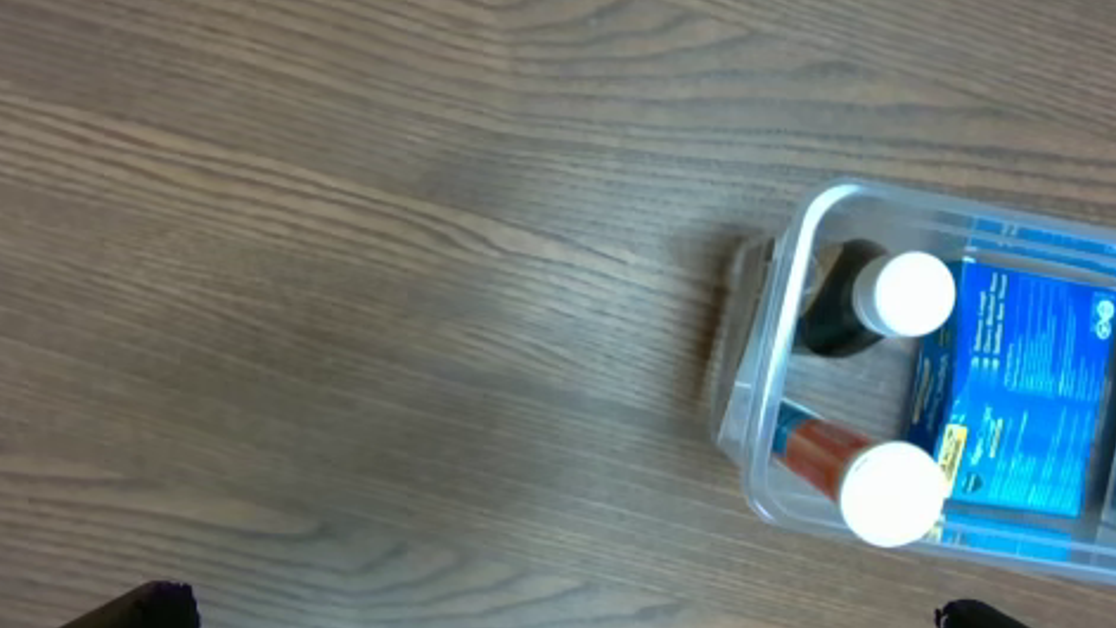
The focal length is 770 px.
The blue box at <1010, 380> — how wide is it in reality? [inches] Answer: 3.3
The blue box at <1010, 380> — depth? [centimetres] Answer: 35.2
